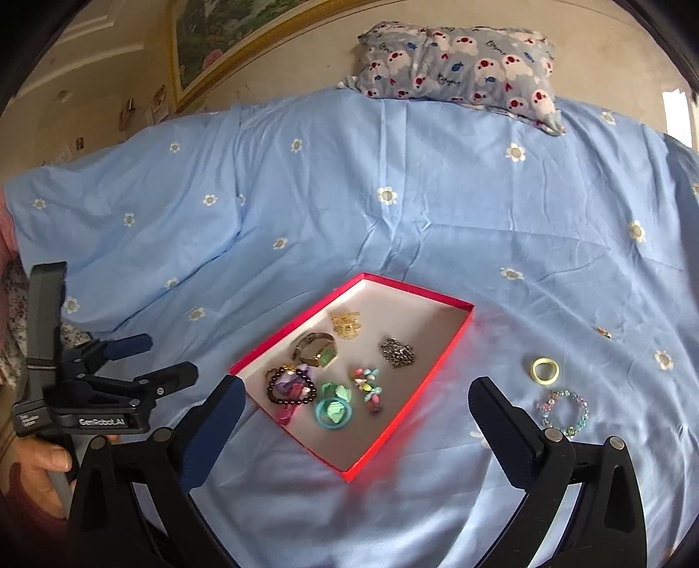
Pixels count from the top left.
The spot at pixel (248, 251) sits 74.6 cm from the camera.
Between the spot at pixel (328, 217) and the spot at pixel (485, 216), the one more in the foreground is the spot at pixel (485, 216).
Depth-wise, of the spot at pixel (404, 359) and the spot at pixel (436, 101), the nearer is the spot at pixel (404, 359).
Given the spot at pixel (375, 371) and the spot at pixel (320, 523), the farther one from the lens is the spot at pixel (375, 371).
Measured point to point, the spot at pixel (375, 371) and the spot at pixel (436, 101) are 64.0 cm apart.
